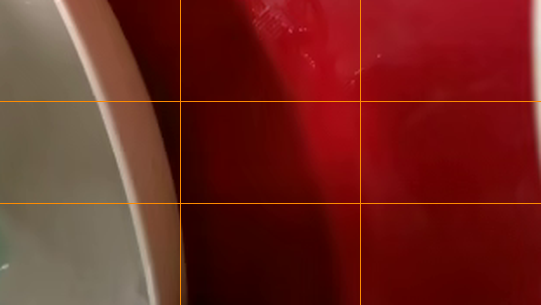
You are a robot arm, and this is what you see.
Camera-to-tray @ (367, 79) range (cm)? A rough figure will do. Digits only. 8
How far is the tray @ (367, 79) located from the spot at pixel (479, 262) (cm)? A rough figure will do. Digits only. 3
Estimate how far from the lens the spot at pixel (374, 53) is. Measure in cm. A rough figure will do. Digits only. 8
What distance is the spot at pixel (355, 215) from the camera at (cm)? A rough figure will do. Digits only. 9
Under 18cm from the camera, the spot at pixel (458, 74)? Yep.
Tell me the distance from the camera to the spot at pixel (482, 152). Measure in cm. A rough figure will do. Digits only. 8
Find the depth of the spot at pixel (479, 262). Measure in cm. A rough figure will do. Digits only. 8
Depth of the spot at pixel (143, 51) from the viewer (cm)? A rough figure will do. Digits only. 9
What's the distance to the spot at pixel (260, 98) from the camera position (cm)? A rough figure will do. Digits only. 9
